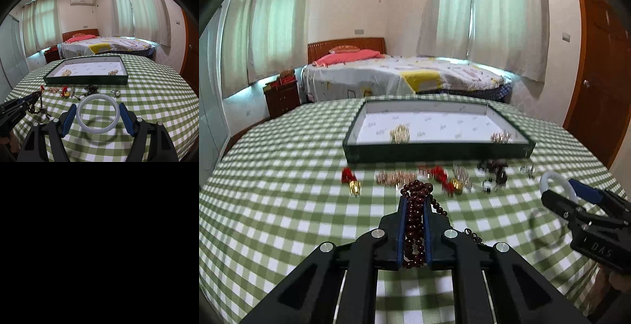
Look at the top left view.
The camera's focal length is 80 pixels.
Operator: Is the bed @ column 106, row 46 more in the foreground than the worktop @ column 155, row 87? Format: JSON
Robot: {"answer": false}
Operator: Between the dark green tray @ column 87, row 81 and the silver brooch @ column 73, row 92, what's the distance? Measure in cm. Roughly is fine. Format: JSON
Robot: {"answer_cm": 6}
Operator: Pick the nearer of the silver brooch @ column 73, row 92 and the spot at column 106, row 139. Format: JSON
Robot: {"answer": "spot at column 106, row 139"}
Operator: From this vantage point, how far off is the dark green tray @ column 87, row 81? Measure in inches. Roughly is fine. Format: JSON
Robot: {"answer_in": 10}
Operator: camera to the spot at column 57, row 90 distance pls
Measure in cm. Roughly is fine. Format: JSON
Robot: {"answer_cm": 24}
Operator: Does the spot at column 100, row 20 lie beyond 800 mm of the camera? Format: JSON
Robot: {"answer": true}
